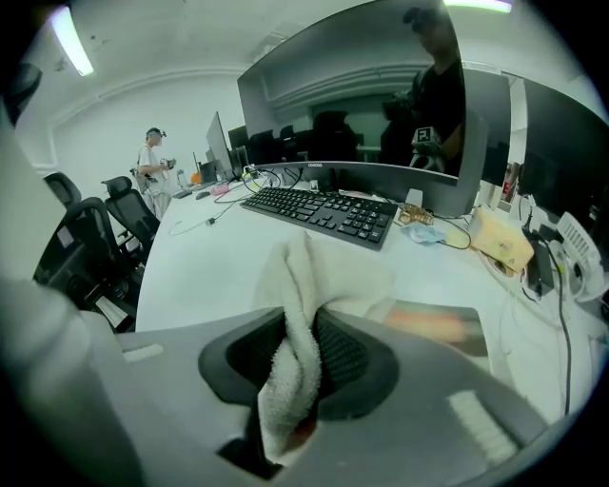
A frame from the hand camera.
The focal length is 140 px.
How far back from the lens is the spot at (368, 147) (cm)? 22cm
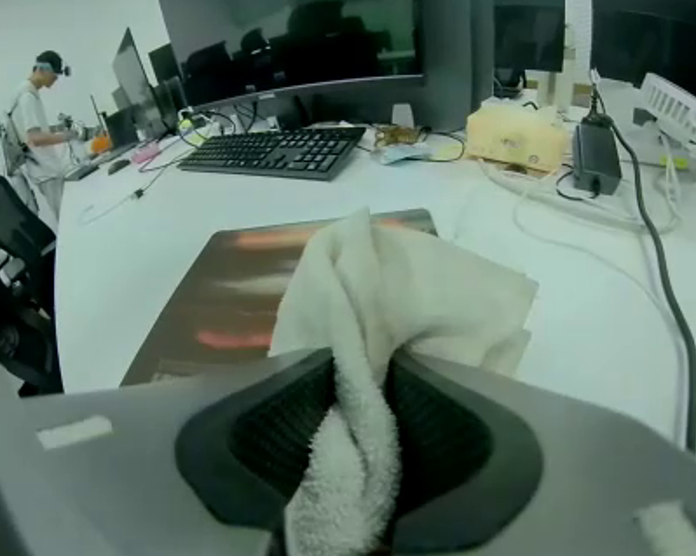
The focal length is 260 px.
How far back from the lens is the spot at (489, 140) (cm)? 24cm
